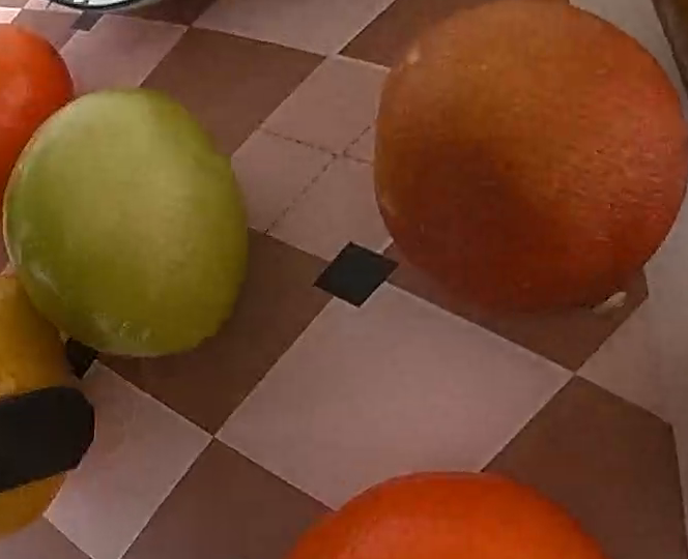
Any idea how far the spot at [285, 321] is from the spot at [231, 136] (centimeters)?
Best guess: 5.0cm.

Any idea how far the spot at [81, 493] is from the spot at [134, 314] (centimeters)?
Best guess: 6.9cm.

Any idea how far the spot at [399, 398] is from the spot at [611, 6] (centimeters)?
Best guess: 10.0cm.

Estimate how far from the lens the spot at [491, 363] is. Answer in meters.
Estimated at 0.120m.

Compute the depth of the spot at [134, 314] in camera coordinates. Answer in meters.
Roughly 0.111m from the viewpoint.

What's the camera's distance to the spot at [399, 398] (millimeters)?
125mm.

